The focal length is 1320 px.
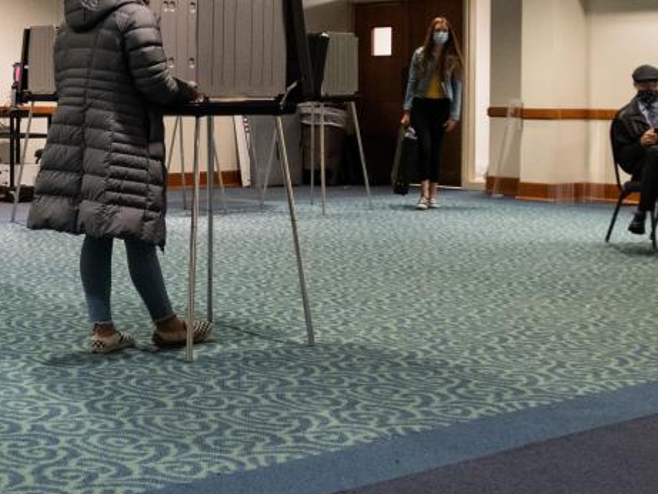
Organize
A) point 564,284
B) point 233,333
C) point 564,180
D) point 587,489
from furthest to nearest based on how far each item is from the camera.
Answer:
1. point 564,180
2. point 564,284
3. point 233,333
4. point 587,489

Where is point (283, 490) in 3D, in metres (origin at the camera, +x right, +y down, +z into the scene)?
(-0.13, 0.65, 3.56)

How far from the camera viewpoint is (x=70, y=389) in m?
4.69

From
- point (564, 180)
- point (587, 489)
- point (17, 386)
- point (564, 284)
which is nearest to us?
point (587, 489)

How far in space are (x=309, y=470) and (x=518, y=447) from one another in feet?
2.27

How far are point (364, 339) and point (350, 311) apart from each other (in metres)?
0.69

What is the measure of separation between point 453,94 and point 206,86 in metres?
7.59

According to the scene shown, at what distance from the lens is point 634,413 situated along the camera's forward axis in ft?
14.9

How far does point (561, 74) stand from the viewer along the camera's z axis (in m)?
13.5

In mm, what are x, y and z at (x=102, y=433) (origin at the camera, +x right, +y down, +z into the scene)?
(-710, 582, 4098)

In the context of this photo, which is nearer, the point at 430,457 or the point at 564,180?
the point at 430,457

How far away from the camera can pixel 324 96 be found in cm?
1133

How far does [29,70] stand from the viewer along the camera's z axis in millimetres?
10773

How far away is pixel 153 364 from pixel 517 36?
32.2 feet

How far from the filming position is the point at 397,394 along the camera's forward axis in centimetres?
471

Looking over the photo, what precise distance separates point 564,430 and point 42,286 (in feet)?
11.9

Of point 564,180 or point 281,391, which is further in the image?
point 564,180

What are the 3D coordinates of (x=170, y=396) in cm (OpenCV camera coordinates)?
(-56, 52, 462)

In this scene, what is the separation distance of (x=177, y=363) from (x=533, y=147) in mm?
9001

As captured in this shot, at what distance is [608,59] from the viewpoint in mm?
13539

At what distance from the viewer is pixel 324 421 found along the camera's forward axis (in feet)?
14.2

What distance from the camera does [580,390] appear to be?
16.0 ft

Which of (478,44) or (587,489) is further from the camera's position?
(478,44)
